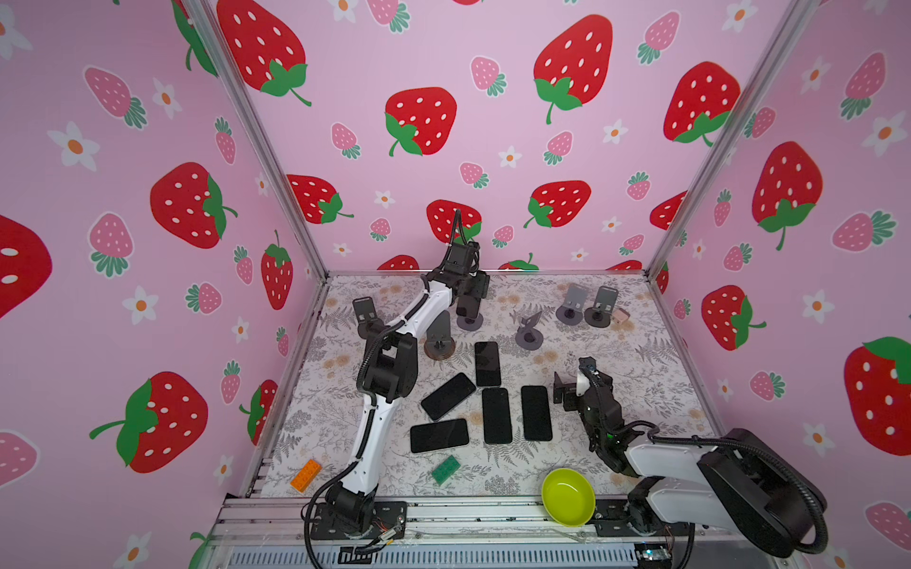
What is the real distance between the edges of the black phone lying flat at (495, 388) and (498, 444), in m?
0.142
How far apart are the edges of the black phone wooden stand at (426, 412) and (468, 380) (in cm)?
14.2
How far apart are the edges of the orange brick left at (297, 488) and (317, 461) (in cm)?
6.8
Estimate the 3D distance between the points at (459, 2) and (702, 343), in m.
1.068
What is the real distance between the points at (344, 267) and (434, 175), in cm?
49.5
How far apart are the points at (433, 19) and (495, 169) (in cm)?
36.3
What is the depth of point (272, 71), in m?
0.790
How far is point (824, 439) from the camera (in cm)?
66.3
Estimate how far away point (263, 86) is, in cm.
81.1
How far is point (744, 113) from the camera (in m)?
0.833
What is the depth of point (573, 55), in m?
0.771
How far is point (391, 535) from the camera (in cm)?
72.8
